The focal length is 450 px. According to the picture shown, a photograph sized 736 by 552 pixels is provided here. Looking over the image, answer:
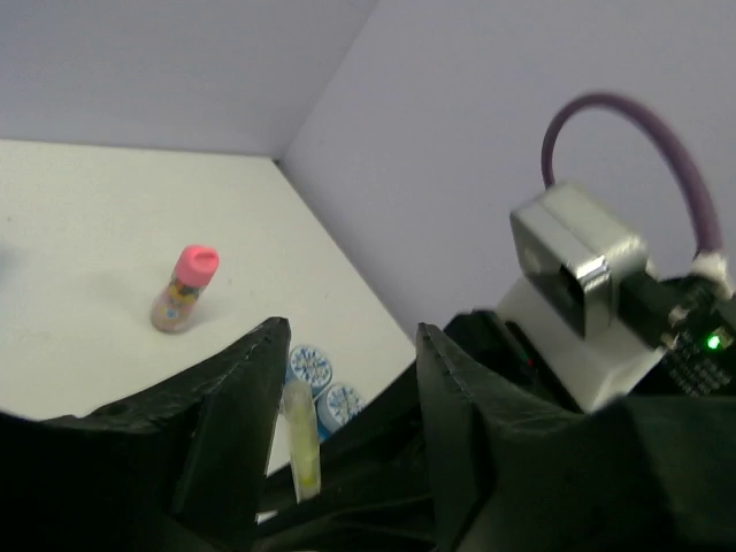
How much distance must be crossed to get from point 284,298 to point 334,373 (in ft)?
0.475

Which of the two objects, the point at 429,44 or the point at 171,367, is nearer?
the point at 171,367

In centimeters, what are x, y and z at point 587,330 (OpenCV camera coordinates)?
(7.3, 1.7, 14.9)

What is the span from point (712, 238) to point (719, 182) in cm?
58.7

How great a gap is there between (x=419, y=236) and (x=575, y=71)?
1.202ft

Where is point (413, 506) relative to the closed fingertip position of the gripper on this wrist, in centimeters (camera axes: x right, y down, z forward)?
(2.3, 6.7, 1.6)

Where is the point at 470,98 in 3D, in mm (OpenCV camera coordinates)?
(174, -308, 761)

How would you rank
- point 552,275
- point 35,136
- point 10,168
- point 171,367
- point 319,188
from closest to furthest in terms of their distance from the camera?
point 552,275, point 171,367, point 10,168, point 35,136, point 319,188

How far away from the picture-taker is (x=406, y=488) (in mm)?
159

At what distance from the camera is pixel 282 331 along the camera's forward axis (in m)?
0.142

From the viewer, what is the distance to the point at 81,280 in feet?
1.761

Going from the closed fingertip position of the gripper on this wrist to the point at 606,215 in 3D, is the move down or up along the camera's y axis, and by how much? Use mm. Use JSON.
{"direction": "up", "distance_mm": 37}

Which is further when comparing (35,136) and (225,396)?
(35,136)

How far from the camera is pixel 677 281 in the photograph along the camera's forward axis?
137 millimetres

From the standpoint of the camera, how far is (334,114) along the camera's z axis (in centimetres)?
92.4

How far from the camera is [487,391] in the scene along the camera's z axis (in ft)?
0.285

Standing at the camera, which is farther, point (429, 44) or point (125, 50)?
point (429, 44)

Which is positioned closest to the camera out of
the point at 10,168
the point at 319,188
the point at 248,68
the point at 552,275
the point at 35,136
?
the point at 552,275

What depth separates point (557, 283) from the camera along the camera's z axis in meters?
0.149

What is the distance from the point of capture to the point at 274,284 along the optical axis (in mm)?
732

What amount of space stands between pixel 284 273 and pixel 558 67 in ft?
1.760

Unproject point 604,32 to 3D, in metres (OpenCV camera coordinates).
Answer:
(0.336, -0.352, 0.635)

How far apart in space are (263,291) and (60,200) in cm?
29.7

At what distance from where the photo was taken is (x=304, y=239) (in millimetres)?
864

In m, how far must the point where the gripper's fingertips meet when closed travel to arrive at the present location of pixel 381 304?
0.727

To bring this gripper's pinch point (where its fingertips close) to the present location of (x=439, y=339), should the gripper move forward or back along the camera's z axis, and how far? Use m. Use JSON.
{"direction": "back", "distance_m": 0.027}

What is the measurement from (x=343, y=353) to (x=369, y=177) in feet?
1.215
